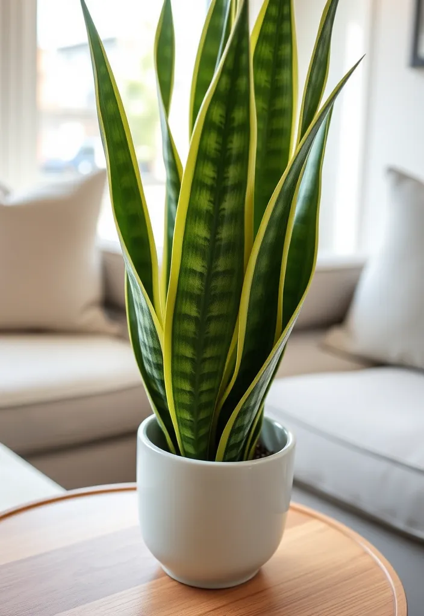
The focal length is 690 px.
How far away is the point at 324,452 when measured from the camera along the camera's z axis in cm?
137

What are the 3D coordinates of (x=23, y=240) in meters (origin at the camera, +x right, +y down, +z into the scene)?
(-0.52, -0.19, 1.91)

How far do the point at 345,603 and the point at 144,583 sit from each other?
0.20 metres

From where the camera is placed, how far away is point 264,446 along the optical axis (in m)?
0.77

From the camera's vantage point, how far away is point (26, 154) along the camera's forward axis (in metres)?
2.69

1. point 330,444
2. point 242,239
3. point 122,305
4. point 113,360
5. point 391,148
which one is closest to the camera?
point 242,239

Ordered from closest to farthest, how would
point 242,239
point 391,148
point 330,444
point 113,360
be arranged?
point 242,239 < point 330,444 < point 113,360 < point 391,148

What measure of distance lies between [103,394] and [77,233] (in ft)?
1.80

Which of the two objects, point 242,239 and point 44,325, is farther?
point 44,325

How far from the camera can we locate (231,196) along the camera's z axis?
594 mm

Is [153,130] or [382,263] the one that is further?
[153,130]

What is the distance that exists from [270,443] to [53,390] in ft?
3.02

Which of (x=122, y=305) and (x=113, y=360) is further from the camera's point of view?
(x=122, y=305)

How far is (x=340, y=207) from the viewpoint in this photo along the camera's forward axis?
9.95 feet

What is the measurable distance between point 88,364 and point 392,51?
180cm

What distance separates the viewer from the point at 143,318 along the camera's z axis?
66 centimetres

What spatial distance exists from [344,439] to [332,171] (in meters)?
1.93

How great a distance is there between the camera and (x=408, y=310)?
1759 mm

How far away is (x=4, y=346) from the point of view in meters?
1.81

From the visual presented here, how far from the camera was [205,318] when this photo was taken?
24.7 inches

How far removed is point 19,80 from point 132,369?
1.42m

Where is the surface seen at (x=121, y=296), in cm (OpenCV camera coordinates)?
(-28, -4, 214)

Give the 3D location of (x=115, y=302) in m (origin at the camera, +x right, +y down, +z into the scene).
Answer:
(-0.31, -0.02, 2.19)
